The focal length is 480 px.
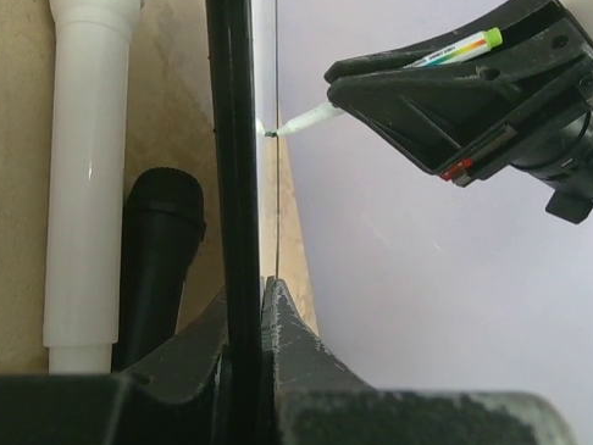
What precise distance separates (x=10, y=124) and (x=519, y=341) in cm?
62.2

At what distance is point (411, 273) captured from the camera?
65.8cm

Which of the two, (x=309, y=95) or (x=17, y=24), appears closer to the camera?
(x=17, y=24)

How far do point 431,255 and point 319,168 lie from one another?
0.196 m

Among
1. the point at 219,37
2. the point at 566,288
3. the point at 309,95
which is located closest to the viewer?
the point at 219,37

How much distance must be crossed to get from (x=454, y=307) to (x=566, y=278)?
14.1cm

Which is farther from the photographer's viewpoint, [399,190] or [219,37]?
[399,190]

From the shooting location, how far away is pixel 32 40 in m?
0.229

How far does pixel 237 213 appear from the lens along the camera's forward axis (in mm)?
76

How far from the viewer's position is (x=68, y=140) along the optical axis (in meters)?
0.215

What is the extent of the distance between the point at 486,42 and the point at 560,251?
17.46 inches

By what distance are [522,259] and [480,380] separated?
0.173m

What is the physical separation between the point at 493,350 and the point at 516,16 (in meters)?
0.496

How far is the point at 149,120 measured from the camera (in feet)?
1.055

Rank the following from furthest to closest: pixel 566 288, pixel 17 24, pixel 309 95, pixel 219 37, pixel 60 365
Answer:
pixel 309 95 > pixel 566 288 > pixel 17 24 > pixel 60 365 > pixel 219 37

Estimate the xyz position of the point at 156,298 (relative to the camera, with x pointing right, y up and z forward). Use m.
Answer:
(-0.072, -0.039, 0.244)

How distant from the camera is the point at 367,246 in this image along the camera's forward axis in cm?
67.2

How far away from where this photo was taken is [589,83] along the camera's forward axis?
0.231m

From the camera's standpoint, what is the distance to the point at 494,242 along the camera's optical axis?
2.053 ft

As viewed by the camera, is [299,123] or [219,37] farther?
[299,123]

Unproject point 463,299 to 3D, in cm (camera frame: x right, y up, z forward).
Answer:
(22.2, -10.2, 64.1)

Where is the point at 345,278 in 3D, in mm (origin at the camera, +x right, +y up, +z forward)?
(70, -80, 682)

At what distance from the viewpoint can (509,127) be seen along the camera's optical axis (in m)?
0.254
